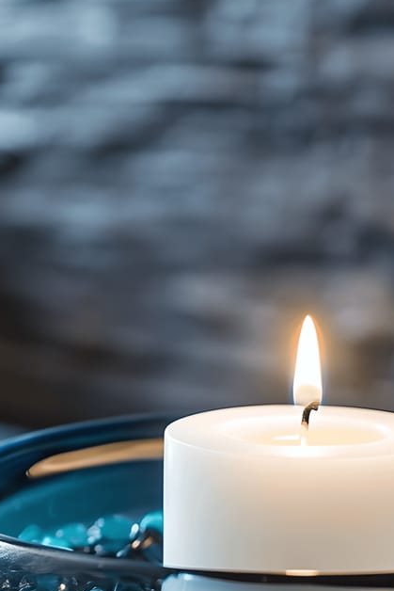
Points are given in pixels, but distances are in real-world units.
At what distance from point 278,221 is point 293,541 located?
34.8 inches

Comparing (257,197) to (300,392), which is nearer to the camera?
(300,392)

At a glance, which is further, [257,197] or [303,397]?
[257,197]

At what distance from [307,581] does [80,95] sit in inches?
44.7

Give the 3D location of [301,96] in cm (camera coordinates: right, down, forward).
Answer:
(9, -17, 121)

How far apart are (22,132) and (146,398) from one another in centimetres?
30

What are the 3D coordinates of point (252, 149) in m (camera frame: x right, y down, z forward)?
(0.05, -0.13, 1.26)

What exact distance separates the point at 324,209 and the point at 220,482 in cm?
84

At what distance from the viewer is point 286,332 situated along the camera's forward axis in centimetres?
125

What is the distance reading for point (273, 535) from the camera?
37 cm

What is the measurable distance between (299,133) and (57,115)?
30 cm

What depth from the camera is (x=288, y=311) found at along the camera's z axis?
1249 mm

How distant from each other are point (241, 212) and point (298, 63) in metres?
0.15

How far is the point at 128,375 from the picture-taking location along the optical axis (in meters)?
1.39

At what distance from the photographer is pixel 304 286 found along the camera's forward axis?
123cm

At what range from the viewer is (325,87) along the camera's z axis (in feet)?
3.91

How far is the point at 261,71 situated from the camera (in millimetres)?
1239

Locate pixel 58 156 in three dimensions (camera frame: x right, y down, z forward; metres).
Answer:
(-0.14, -0.14, 1.41)

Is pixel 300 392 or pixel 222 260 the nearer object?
pixel 300 392

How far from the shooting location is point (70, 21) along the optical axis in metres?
1.38

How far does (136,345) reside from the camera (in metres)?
1.38
